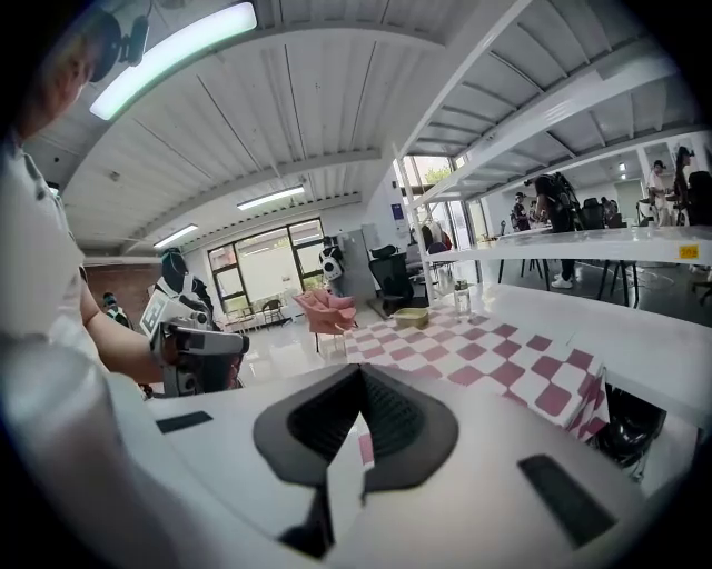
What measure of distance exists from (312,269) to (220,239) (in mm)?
2780

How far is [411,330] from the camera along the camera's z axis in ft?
2.328

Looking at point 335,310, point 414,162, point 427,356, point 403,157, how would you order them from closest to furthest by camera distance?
point 427,356
point 403,157
point 335,310
point 414,162

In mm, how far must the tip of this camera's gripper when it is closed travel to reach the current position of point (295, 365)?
2509

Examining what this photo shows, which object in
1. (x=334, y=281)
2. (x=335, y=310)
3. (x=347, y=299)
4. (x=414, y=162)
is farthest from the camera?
(x=414, y=162)

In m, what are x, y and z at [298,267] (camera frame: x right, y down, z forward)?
(-1.550, -0.406, 4.214)

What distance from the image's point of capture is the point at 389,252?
2.017 metres

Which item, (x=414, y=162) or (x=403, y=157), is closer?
(x=403, y=157)

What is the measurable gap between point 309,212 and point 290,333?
9.971ft

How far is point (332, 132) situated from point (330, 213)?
7.915 feet

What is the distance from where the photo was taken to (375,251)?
6.443 ft

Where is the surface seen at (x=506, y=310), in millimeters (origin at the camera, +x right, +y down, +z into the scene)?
(712, 134, 650)

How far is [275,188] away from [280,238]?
1.500 meters

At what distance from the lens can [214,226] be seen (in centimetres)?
336.4

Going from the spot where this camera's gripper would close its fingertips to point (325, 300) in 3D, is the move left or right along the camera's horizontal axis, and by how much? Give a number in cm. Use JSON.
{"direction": "left", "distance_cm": 52.6}

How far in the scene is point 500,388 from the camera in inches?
11.03

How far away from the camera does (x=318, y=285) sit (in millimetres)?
4310

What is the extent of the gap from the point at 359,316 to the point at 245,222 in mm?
3798

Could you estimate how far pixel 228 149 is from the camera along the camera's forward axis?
1455 millimetres

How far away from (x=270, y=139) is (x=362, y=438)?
276.5 centimetres

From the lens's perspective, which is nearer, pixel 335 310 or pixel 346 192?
pixel 335 310

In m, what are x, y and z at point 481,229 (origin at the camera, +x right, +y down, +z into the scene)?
(4.305, -1.880, 5.007)

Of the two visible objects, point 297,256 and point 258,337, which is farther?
point 297,256

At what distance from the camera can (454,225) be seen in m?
5.068

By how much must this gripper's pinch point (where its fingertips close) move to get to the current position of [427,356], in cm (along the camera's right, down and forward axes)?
(23.2, 18.5, 39.2)

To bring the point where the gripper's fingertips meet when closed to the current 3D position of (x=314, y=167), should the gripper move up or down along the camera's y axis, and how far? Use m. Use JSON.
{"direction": "up", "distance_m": 1.864}

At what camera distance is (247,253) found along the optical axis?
13.216 feet
